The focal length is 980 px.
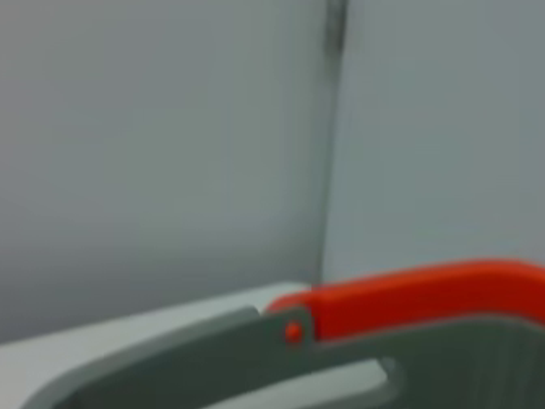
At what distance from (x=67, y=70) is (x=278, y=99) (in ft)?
0.493

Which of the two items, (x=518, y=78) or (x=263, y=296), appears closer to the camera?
(x=518, y=78)

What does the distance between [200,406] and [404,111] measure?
1.135ft

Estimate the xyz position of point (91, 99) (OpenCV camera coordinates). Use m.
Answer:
(-0.119, -0.069, 0.656)

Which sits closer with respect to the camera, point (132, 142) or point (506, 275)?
point (506, 275)

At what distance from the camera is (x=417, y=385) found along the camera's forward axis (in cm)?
45.7

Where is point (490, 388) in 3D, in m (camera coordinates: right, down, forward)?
(0.104, 0.088, 0.467)

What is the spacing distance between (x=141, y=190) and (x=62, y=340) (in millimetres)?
116

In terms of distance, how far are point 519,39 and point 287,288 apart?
29.6 centimetres

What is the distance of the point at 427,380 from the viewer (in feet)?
1.498

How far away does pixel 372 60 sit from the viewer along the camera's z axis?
70.3cm

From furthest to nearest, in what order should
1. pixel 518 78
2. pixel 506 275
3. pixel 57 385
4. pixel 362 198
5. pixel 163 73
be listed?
pixel 362 198 > pixel 163 73 > pixel 518 78 > pixel 506 275 > pixel 57 385

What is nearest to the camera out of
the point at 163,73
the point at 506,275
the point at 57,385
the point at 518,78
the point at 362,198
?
the point at 57,385

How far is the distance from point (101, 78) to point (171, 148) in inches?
2.91

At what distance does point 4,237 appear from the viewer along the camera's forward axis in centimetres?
68.4

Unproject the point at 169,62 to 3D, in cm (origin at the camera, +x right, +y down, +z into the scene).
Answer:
(-6.9, -9.5, 66.2)

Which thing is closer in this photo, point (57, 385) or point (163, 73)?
point (57, 385)

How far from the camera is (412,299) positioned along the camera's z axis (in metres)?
0.431

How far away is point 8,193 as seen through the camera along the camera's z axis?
2.194ft

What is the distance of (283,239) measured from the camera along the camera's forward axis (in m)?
0.769

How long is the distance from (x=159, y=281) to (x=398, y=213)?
0.186 m

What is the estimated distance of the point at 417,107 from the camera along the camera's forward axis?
0.674 metres

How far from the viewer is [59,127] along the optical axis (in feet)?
2.157
